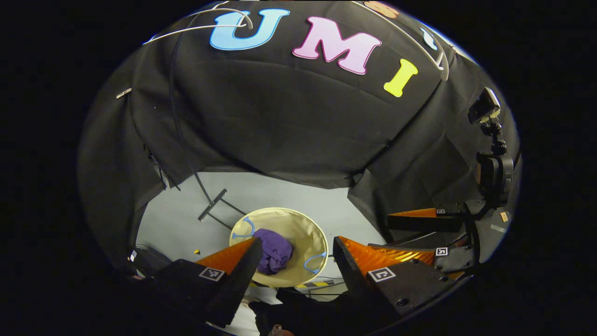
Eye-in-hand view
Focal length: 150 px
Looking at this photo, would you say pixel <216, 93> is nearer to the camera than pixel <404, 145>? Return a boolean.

True

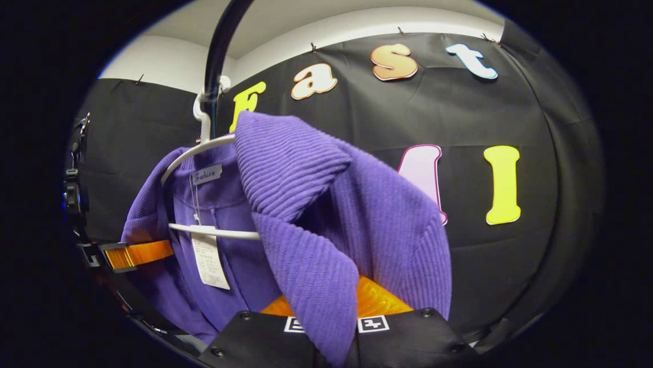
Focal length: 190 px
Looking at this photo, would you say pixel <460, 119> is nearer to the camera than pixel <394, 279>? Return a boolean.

False

